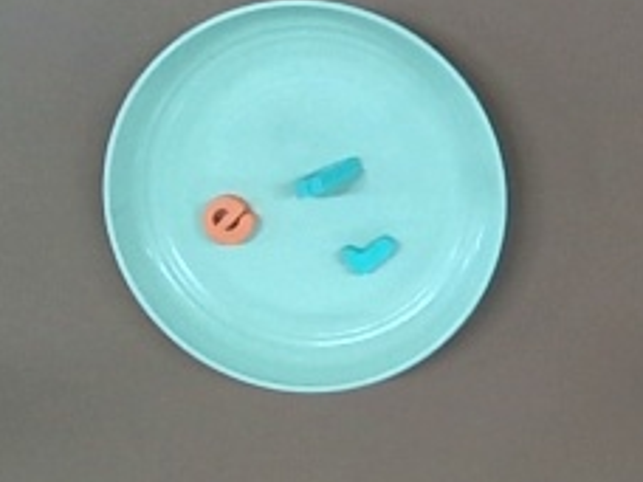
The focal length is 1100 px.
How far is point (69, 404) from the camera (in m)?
0.586
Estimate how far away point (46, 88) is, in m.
0.551
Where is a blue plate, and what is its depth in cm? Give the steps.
Position in the image: (272, 91)
Edge pixels: (105, 195), (506, 195)
Size in the image = 506 - 105 = 401 px
True size: about 19.7 cm
Distance = focal length * true size / size in the image = 1100 * 19.7 / 401 = 54.0 cm
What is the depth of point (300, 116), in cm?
54.6
